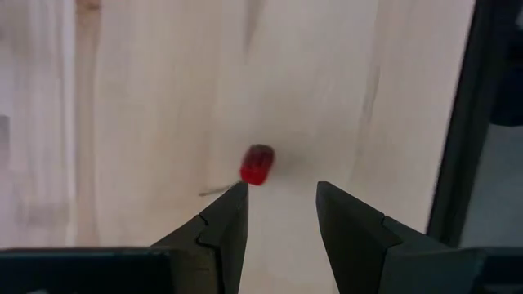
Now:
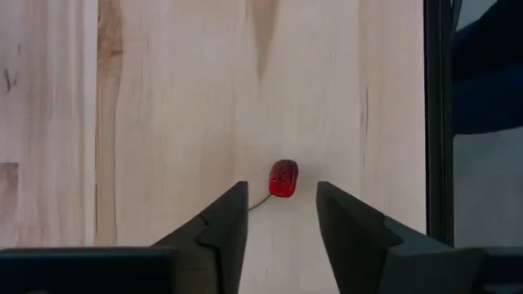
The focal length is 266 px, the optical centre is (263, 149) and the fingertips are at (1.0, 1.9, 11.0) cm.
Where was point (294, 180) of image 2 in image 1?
[268, 166]
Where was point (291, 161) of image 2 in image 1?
[267, 146]
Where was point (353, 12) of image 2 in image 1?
out of view
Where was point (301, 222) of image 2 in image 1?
[275, 212]
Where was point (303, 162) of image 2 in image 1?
[284, 150]
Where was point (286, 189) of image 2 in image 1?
[257, 176]
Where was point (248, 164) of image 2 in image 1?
[222, 147]
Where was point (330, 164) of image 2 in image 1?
[317, 153]
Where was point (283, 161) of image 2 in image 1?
[258, 146]
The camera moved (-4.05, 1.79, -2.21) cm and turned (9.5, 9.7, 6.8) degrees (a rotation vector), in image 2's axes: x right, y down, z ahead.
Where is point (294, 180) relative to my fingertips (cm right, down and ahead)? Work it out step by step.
Match in image 1: (268, 166)
Lens distortion: small
Without the rotation = (268, 166) rotated by (-9.5, -9.7, -6.8) degrees = (227, 214)
Disparity in x = 227 - 294 = -67 px
Pixels from centre = 227 - 263 = -36 px
Depth = (focal length × move right - pixels from centre × move ahead) / disparity = (266 × (-4.05) - (-36) × (-2.21)) / (-67) = (-1077.3 - 79.56) / (-67) = -1156.86 / (-67) = 17.3 cm
Right of the camera = (x - centre x) × depth / focal length = (294 - 263) × 17.3 / 266 = 2.0 cm
Down from the camera = (y - centre y) × depth / focal length = (180 - 149) × 17.3 / 266 = 2.0 cm
From the fingertips = (right, down, depth) - fingertips = (2.0, 2.0, 17.3) - (1.0, 1.9, 11.0) = (1.0, 0.1, 6.3) cm
Between the fingers? no
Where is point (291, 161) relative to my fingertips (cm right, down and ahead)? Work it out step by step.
Match in image 1: (267, 146)
Lens distortion: small
Without the rotation = (267, 146) rotated by (-9.5, -9.7, -6.8) degrees = (224, 193)
Disparity in x = 224 - 291 = -67 px
Pixels from centre = 224 - 263 = -39 px
Depth = (focal length × move right - pixels from centre × move ahead) / disparity = (266 × (-4.05) - (-39) × (-2.21)) / (-67) = (-1077.3 - 86.19) / (-67) = -1163.49 / (-67) = 17.4 cm
Right of the camera = (x - centre x) × depth / focal length = (291 - 263) × 17.4 / 266 = 1.8 cm
Down from the camera = (y - centre y) × depth / focal length = (161 - 149) × 17.4 / 266 = 0.8 cm
From the fingertips = (right, down, depth) - fingertips = (1.8, 0.8, 17.4) - (1.0, 1.9, 11.0) = (0.8, -1.1, 6.4) cm
Between the fingers? no
